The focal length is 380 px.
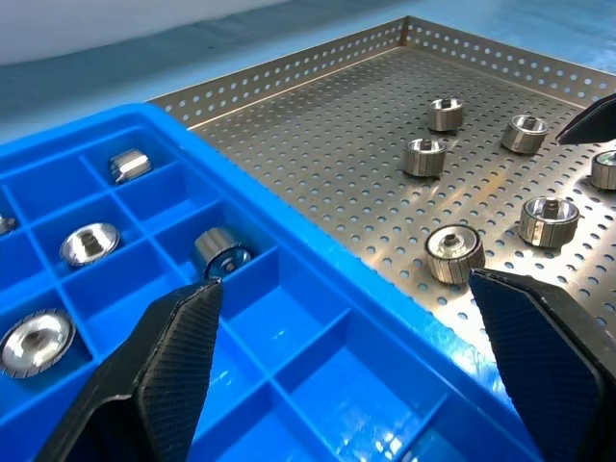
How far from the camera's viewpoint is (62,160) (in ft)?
0.82

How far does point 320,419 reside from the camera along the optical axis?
0.589 ft

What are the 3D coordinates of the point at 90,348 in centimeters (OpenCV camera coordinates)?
(-9.9, 5.3, 17.0)

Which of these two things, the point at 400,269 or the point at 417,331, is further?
the point at 400,269

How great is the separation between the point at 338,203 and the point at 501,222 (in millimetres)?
125

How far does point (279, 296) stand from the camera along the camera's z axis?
228 millimetres

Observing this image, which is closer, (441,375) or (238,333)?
(441,375)

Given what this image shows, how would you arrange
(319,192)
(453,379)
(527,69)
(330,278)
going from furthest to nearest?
(527,69), (319,192), (330,278), (453,379)

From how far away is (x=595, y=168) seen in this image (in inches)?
12.31

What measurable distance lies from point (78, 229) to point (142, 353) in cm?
20.4

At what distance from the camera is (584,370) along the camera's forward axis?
0.06 metres

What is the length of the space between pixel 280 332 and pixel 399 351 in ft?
0.23

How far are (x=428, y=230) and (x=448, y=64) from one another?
31.1 cm

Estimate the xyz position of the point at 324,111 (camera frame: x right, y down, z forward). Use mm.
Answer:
(16, -126, 396)

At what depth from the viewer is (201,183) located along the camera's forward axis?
0.25m

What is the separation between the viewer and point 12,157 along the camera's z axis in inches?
9.30

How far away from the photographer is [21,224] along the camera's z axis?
9.40 inches

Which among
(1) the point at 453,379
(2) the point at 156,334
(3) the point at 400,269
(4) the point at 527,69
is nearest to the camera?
(2) the point at 156,334

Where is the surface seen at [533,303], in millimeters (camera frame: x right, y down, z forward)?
(45, 14, 76)

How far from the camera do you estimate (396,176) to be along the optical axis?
1.062 feet

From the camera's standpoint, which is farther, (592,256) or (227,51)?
(227,51)

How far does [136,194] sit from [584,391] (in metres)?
0.26

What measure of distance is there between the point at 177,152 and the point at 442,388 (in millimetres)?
216
